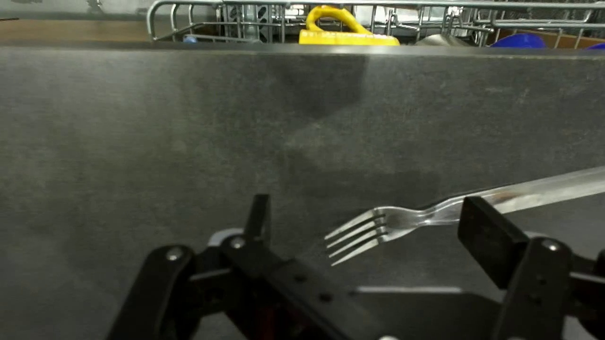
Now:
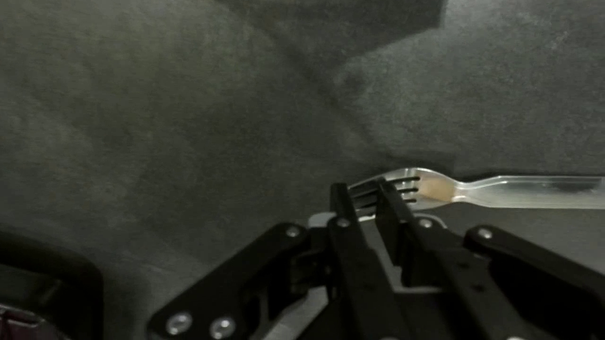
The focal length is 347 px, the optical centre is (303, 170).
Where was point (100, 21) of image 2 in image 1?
[174, 190]
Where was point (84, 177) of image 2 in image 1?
hidden
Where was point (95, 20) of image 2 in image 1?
[170, 191]
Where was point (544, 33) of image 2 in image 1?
[511, 95]
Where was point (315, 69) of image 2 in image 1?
[346, 172]
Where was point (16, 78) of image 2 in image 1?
[114, 251]
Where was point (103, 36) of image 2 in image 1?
[178, 200]
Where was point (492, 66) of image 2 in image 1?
[481, 128]
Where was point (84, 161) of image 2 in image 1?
hidden
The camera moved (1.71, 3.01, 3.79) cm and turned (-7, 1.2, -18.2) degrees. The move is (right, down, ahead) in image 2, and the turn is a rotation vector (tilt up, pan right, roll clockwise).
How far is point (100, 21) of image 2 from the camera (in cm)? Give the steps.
In image 1: (174, 190)
Lens distortion: small
Corrected for the turn = (174, 190) rotated by (7, -1.2, 18.2) degrees = (172, 105)
Disparity in y = 105 - 21 = 84 px
Pixels from centre = 105 - 170 = -65 px
Depth = (focal length * move down - pixels from centre * move ahead) / disparity = (347 * 3.01 - (-65) * 3.79) / 84 = (1044.47 - (-246.35)) / 84 = 1290.82 / 84 = 15.4 cm
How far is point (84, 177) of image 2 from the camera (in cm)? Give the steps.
In image 1: hidden, so can't triangulate
Depth by eye ≈ 19.8 cm
